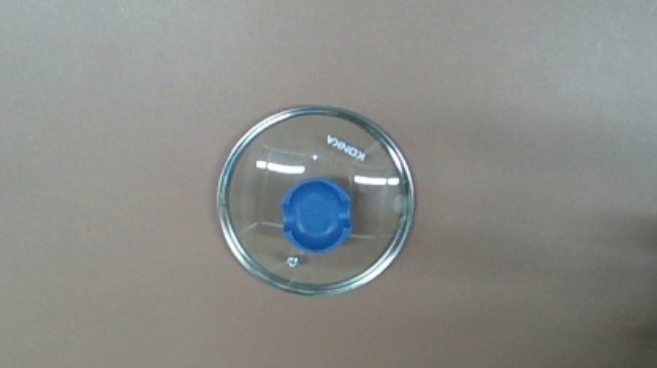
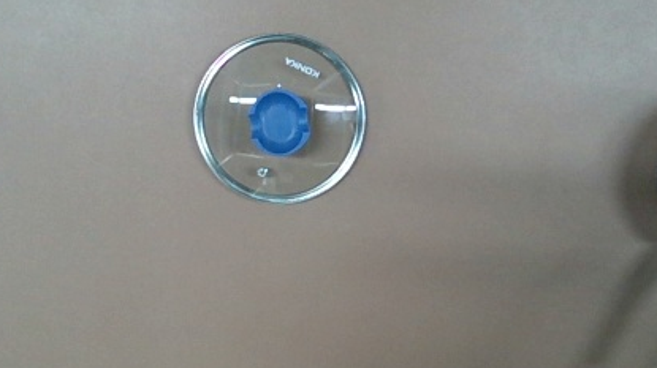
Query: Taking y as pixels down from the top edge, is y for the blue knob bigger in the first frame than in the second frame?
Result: Yes.
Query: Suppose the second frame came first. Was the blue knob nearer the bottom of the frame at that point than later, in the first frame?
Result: No.
